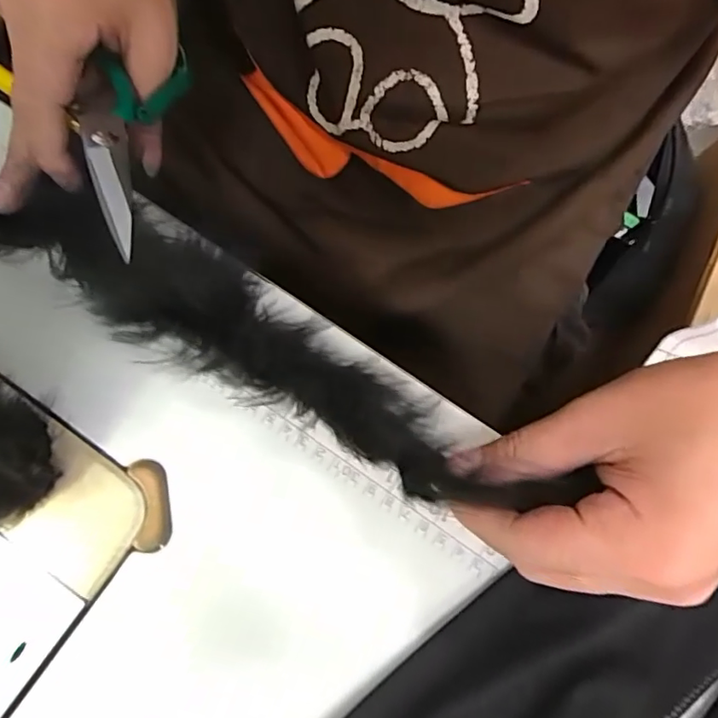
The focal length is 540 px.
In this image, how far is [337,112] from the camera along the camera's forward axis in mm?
348

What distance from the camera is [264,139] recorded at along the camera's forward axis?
16.75 inches

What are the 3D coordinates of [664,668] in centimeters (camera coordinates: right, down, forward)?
(13.2, 13.4, 24.3)

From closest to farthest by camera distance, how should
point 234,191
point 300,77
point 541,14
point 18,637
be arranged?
1. point 18,637
2. point 541,14
3. point 300,77
4. point 234,191

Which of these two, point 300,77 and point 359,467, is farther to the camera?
point 300,77

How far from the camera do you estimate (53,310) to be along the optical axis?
0.267 meters

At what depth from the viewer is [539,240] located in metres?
0.428

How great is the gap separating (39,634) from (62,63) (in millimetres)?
258

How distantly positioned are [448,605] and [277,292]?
0.171 meters

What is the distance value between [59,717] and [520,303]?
1.279 feet

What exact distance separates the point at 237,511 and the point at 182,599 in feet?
0.151

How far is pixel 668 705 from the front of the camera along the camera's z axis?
0.243m

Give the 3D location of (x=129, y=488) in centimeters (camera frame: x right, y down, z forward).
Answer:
(-11.0, 6.2, 25.5)

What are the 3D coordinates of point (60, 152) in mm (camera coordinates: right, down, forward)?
(-146, -101, 254)

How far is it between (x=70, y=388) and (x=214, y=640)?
139 mm

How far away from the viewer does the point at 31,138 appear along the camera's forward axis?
0.830ft

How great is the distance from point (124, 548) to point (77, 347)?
101mm

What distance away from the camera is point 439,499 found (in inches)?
8.98

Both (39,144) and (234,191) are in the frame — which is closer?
(39,144)

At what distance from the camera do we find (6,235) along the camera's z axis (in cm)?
26.7

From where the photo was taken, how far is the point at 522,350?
451 millimetres

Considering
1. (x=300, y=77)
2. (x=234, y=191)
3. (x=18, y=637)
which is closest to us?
(x=18, y=637)

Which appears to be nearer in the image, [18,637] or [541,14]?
[18,637]
